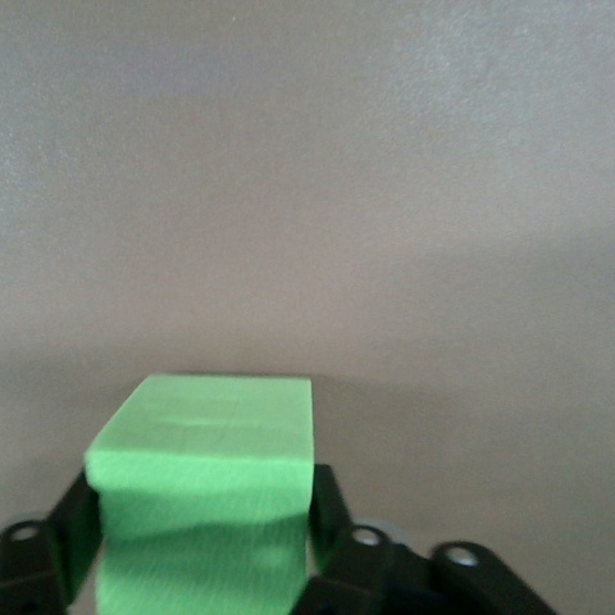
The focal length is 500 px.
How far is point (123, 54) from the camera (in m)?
0.165
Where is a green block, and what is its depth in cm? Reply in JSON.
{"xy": [200, 467], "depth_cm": 12.4}
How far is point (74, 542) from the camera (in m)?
0.126
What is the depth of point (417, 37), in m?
0.158
